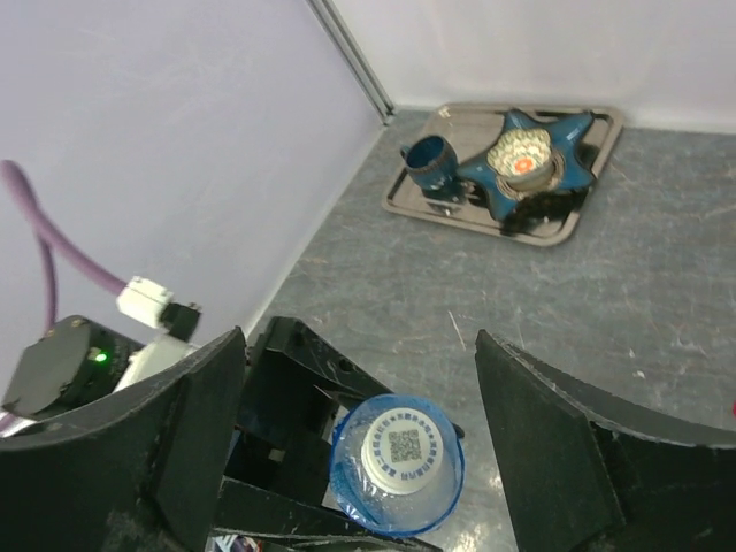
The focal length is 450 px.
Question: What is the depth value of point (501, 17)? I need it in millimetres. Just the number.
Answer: 665

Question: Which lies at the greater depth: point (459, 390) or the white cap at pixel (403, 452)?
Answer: point (459, 390)

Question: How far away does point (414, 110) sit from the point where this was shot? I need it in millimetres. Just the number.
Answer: 936

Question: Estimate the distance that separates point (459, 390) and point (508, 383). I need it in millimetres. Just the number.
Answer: 509

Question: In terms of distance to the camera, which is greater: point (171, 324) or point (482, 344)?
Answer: point (171, 324)

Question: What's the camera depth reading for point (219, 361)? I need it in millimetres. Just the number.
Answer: 120

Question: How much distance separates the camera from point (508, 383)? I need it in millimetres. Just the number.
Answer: 113

